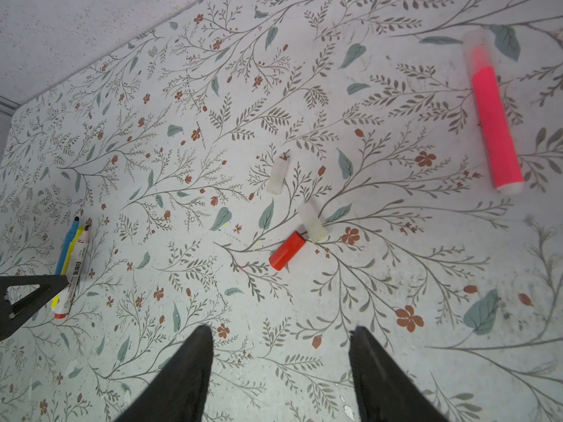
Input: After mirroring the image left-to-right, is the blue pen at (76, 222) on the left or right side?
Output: Right.
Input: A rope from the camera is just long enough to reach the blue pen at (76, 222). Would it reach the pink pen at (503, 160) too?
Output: Yes.
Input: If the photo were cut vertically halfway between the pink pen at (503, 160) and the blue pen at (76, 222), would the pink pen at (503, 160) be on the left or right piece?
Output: Right.
